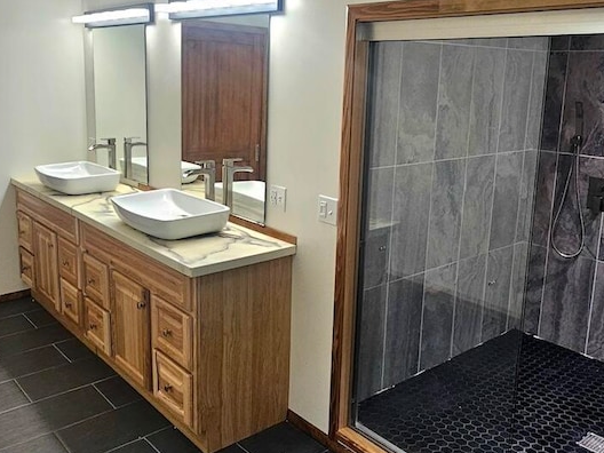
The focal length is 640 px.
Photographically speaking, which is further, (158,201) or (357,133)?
(158,201)

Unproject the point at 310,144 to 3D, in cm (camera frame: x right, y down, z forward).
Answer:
(4, -34, 268)

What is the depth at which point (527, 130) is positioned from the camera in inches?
139

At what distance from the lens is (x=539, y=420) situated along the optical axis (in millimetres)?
3082

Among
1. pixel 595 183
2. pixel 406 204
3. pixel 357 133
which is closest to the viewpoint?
pixel 357 133

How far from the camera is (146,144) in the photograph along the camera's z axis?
12.9 ft

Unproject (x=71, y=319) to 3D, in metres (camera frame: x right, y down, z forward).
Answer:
(-1.37, 0.55, 3.77)

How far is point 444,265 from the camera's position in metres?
3.28

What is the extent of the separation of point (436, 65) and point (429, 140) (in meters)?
0.35

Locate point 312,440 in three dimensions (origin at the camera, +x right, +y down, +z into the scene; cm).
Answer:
(5, 97, 288)

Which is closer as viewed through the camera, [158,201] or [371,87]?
[371,87]

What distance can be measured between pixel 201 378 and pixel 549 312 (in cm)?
230

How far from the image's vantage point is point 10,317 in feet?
13.6

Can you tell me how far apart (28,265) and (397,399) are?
105 inches

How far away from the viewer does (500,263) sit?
3541mm

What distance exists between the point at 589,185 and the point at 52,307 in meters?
3.36

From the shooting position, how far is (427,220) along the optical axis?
124 inches

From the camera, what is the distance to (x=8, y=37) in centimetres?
412

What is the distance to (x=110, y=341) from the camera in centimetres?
331

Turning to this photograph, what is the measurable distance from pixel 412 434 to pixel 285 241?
3.42 ft

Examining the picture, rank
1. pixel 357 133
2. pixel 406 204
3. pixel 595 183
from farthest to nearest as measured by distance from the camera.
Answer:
pixel 595 183 > pixel 406 204 > pixel 357 133

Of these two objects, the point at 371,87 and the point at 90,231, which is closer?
the point at 371,87

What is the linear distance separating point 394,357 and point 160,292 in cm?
119
